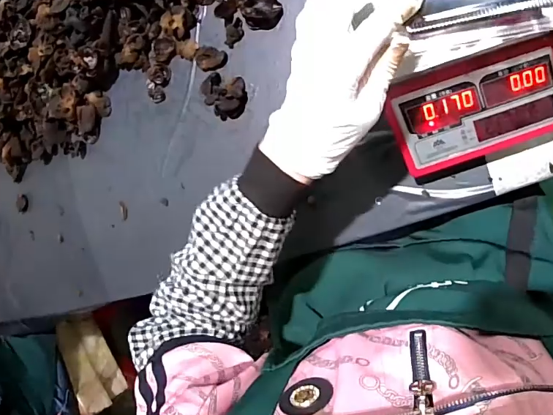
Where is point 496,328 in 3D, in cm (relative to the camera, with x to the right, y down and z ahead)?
(13.8, 8.2, 26.0)

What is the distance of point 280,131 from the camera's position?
0.35m

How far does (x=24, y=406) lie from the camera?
31.53 inches

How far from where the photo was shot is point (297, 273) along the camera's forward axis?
1.731 feet

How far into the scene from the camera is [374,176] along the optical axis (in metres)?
0.47

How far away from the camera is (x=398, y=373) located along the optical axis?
0.24 meters

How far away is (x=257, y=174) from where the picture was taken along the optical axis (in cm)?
36.5

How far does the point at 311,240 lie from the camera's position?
1.683 ft

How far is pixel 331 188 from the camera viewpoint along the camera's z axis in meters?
0.49

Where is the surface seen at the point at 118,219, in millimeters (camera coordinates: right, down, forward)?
(-222, 21, 604)

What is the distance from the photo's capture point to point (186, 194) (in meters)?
0.57
